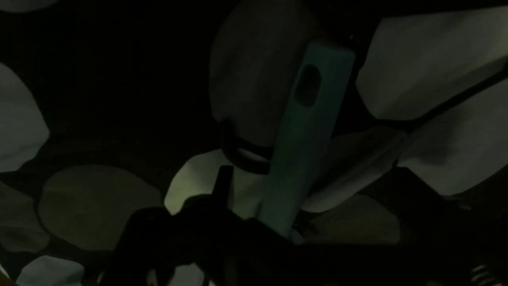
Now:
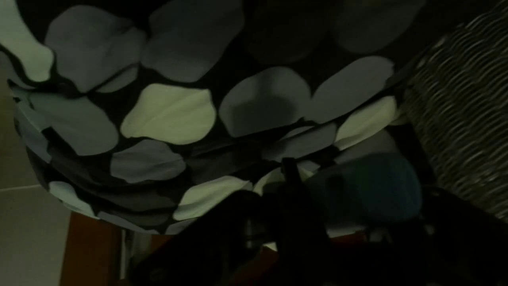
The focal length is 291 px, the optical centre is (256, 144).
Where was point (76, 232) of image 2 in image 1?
out of view
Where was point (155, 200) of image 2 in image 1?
out of view
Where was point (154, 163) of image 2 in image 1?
out of view
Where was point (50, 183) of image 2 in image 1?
out of view
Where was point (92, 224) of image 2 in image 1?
out of view
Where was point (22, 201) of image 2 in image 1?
out of view
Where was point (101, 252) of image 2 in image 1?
out of view
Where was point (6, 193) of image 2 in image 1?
out of view
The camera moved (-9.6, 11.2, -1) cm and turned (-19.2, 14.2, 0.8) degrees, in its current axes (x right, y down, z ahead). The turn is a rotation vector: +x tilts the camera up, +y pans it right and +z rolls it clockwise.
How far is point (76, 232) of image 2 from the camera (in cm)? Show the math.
Same point in image 1: out of view, so can't triangulate
Depth ≈ 51.5 cm
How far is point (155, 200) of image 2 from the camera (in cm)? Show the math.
Same point in image 1: out of view, so can't triangulate
Depth ≈ 40.1 cm
